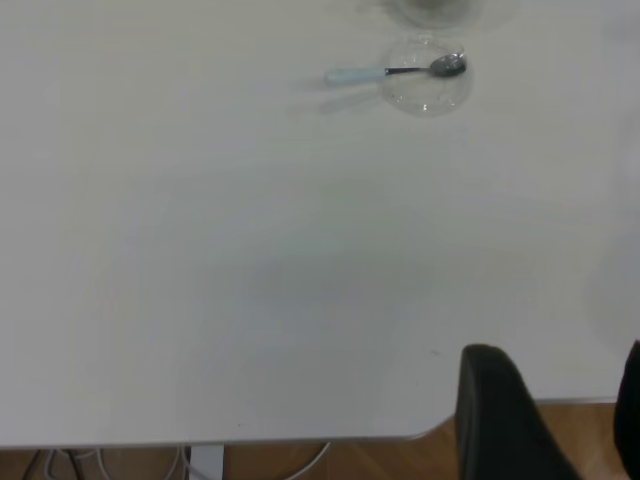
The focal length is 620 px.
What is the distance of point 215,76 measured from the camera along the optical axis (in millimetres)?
584

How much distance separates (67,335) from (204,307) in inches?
4.05

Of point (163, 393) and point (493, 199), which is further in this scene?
point (493, 199)

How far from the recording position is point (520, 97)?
0.574 metres

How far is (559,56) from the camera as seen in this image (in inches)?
23.41

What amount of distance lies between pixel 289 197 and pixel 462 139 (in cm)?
16.3

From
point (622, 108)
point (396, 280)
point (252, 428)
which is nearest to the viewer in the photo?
point (252, 428)

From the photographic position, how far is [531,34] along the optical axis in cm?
60.7

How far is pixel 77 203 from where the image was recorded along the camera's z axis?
526 millimetres

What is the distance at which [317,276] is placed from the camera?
497 mm

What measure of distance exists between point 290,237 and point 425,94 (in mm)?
191

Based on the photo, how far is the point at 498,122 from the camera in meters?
0.562

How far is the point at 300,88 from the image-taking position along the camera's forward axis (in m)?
0.578

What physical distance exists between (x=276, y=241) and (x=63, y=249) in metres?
0.170

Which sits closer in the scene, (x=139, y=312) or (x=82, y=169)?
(x=139, y=312)

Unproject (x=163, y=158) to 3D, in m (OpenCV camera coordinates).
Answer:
(-0.136, -0.071, 0.545)

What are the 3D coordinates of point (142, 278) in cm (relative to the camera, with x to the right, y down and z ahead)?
(-14.0, 3.0, 49.7)

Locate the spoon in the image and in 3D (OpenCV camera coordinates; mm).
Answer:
(396, 71), at (71, -158, 586)
